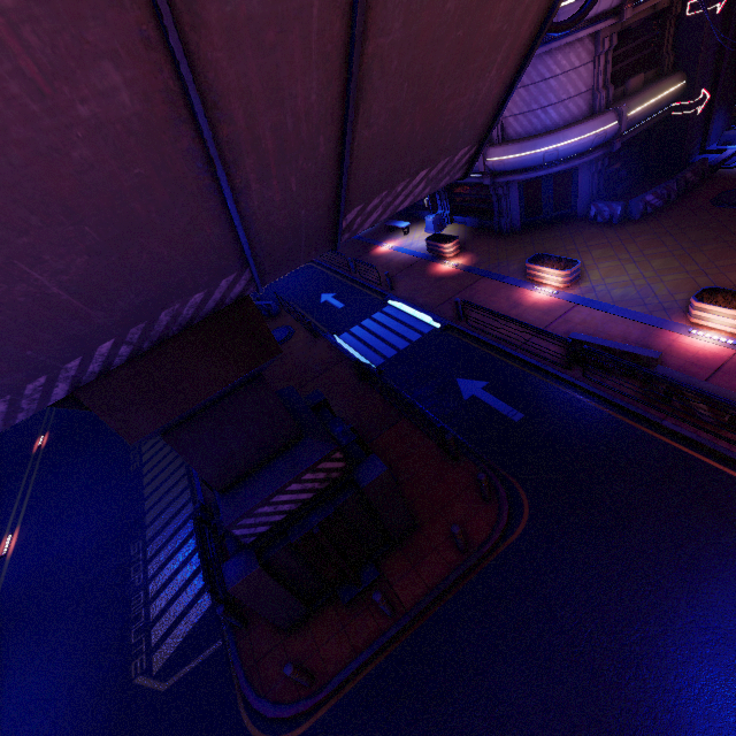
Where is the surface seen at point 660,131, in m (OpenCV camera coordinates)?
(15.30, -12.35, 19.23)

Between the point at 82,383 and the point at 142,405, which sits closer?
the point at 82,383

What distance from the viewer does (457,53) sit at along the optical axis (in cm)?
393

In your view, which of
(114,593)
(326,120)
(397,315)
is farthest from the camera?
(397,315)

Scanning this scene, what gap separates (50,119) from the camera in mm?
2271

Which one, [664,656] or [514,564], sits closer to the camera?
[664,656]

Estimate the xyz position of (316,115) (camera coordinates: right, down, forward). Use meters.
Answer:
(-0.49, -2.40, 3.50)

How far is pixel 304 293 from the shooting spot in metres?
24.4

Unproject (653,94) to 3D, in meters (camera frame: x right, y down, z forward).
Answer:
(13.13, -12.55, 16.91)

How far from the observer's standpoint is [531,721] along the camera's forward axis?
663cm

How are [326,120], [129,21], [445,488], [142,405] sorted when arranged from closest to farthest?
[129,21] → [326,120] → [142,405] → [445,488]

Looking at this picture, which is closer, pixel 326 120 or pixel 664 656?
pixel 326 120

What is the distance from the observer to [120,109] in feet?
8.07

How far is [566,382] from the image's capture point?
11992 mm

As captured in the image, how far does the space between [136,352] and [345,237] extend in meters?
3.54

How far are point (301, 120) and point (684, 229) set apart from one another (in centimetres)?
1934

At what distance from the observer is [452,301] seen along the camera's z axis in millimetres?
17516

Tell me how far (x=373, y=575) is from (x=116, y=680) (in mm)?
7262

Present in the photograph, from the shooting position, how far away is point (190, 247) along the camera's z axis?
13.1 ft

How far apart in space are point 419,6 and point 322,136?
4.32 ft

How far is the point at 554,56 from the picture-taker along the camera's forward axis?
15.3 meters

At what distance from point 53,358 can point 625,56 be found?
24.1 metres

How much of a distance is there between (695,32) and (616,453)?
20.2 metres
